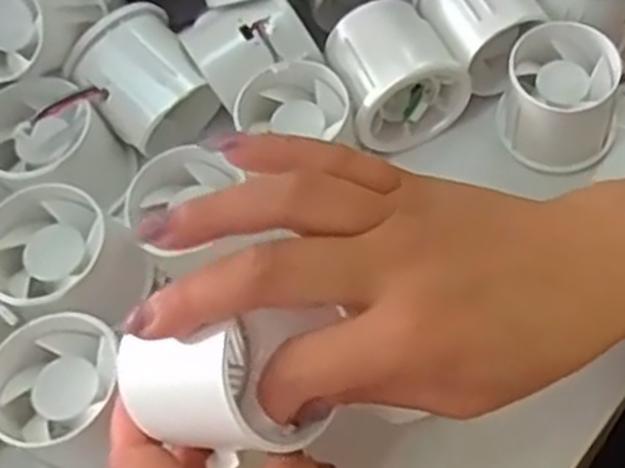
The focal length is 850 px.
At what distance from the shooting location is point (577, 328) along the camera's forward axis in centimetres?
26.2

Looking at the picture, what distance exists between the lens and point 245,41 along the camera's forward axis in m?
0.40

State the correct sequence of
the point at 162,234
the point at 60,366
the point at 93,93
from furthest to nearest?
the point at 93,93 → the point at 60,366 → the point at 162,234

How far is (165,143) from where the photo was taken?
434 mm

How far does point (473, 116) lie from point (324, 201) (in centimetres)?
16.6

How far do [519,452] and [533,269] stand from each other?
0.411 ft

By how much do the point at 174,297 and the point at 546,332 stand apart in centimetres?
11.4

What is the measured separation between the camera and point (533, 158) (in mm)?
401

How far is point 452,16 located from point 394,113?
0.176 feet

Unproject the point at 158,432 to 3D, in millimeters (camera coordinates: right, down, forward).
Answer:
(-50, 66, 306)

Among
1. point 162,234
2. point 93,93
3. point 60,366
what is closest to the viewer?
point 162,234

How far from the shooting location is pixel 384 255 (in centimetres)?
26.1

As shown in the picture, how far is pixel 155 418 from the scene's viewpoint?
0.30m

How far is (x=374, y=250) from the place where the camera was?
10.33 inches

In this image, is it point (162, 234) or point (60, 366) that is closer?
point (162, 234)

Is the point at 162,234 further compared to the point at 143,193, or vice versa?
the point at 143,193

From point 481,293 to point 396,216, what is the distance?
37 mm

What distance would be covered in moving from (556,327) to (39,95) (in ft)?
0.88

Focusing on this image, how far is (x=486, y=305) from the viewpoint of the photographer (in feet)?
0.83

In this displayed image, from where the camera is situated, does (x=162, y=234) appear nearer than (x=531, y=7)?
Yes

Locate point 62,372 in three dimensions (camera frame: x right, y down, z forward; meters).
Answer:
(-0.094, 0.053, 0.357)

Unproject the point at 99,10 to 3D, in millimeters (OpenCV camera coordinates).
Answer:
(-96, -104, 410)

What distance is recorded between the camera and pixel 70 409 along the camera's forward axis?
13.80 inches
